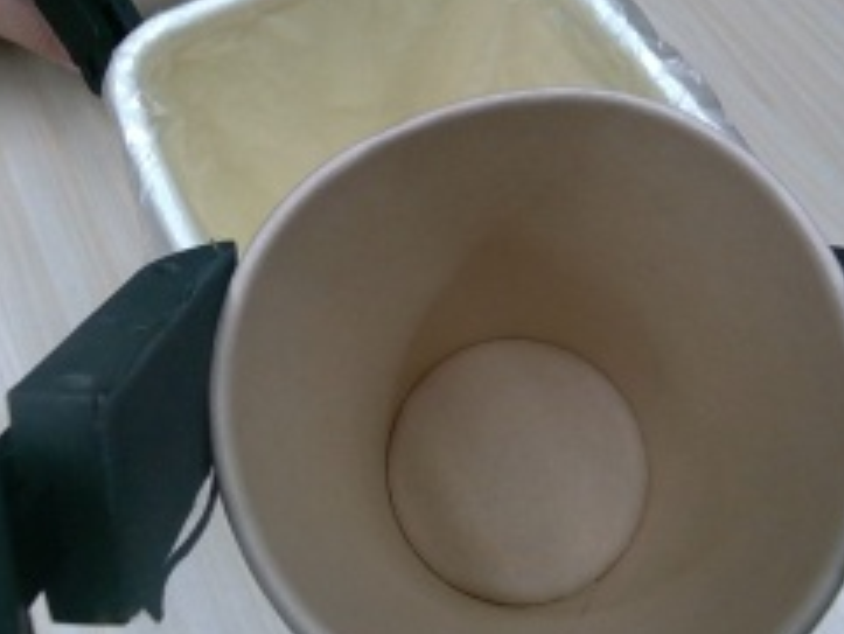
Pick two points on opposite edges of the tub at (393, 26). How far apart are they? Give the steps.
True size ≈ 16.6 cm
Opposite edges: (120, 126), (640, 12)
Size in pixels = sqrt((640 - 120)^2 + (126 - 12)^2) = 532 px
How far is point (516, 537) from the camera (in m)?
0.13
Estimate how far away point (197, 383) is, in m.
0.08
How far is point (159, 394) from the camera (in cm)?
7.1
